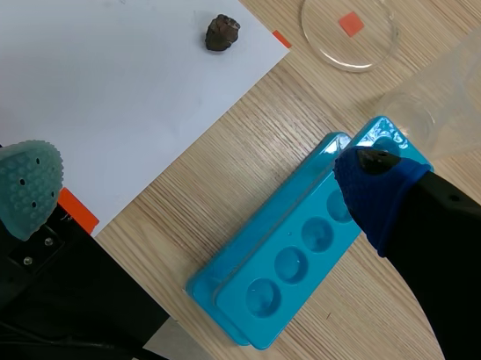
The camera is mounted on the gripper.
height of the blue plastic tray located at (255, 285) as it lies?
7.1cm
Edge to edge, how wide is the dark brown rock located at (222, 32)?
2.4cm
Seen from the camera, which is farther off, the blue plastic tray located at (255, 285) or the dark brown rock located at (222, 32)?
the dark brown rock
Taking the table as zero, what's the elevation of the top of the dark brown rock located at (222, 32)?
2.0cm
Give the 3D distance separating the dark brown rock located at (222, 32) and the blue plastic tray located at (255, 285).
18.4cm
